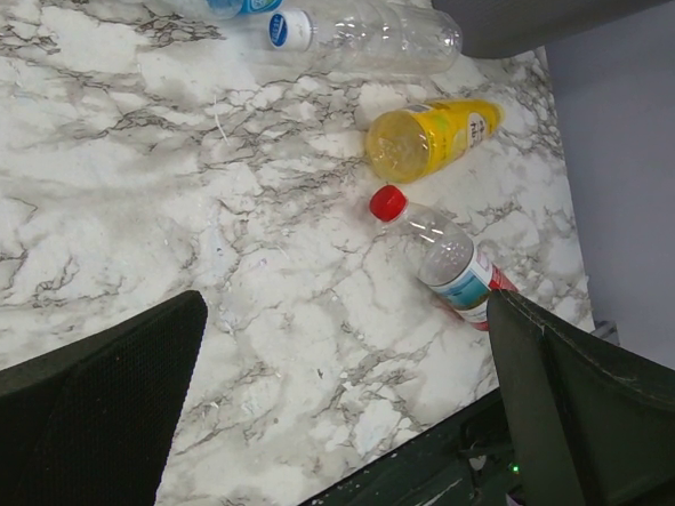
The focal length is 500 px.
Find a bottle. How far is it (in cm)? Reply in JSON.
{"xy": [453, 268], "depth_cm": 47.0}
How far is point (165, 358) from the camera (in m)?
0.120
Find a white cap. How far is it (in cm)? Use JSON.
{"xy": [291, 29], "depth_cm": 38.7}
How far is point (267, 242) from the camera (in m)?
0.399
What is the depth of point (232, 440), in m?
0.360
